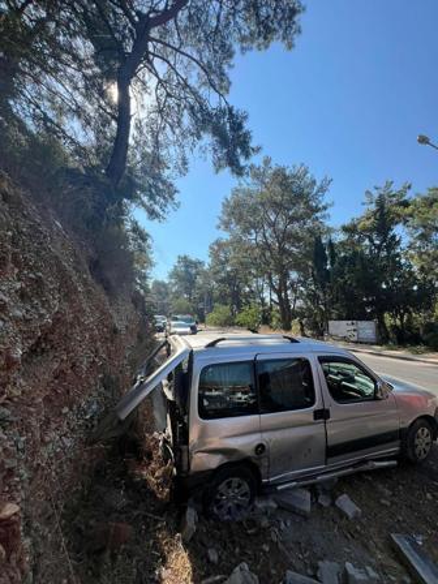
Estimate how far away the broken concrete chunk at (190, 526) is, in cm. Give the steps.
Edge pixels: (192, 505), (186, 543)
Physical size ≈ 33.5 cm
Apparent size = sqrt((192 - 186)^2 + (543 - 505)^2) = 38 px
Focal length ≈ 340 px
Depth = focal length * physical size / apparent size = 340 * 33.5 / 38 = 299.7 cm
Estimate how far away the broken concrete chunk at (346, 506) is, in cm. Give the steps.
Edge pixels: (339, 495), (358, 516)
Physical size ≈ 28.6 cm
Apparent size = sqrt((358 - 339)^2 + (516 - 495)^2) = 28 px
Depth = focal length * physical size / apparent size = 340 * 28.6 / 28 = 347.3 cm
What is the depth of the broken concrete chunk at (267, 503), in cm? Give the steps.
Edge pixels: (254, 505), (277, 505)
Physical size ≈ 23.0 cm
Apparent size = 277 - 254 = 23 px
Depth = focal length * physical size / apparent size = 340 * 23.0 / 23 = 340.0 cm
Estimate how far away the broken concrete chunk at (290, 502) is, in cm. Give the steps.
Edge pixels: (275, 500), (311, 500)
Physical size ≈ 36.7 cm
Apparent size = 311 - 275 = 36 px
Depth = focal length * physical size / apparent size = 340 * 36.7 / 36 = 346.6 cm
